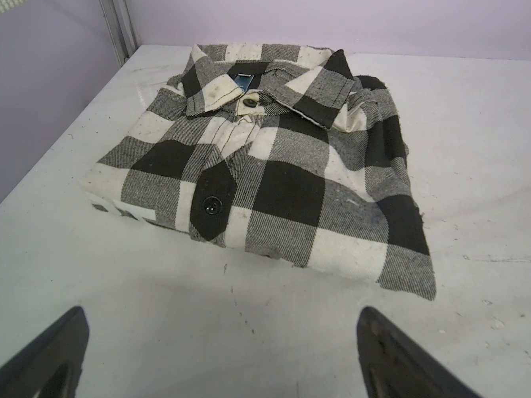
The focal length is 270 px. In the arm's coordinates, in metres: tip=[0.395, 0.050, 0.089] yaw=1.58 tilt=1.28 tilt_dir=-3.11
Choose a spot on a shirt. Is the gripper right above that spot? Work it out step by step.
Shirt: pixel (269, 170)
Where the gripper would land: (234, 375)
Error right in the picture ~ 0.028 m
Error up in the picture ~ 0.092 m
Picture right, in the arm's axes = (cos(yaw), sin(yaw)) = (cos(1.58), sin(1.58)) = (-0.009, 1.000)
Picture up, in the arm's axes = (-sin(yaw), cos(yaw)) = (-1.000, -0.009)
Move = error right * picture right + error up * picture up = 0.028 * (-0.009, 1.000) + 0.092 * (-1.000, -0.009) = (-0.092, 0.027) m
New position = tip + move = (0.395, 0.050) + (-0.092, 0.027) = (0.303, 0.077) m
Length of the move = sqrt((-0.092)**2 + 0.027**2) = 0.096 m
Lined up (within 0.02 m)? 0.096 >= 0.02, so no
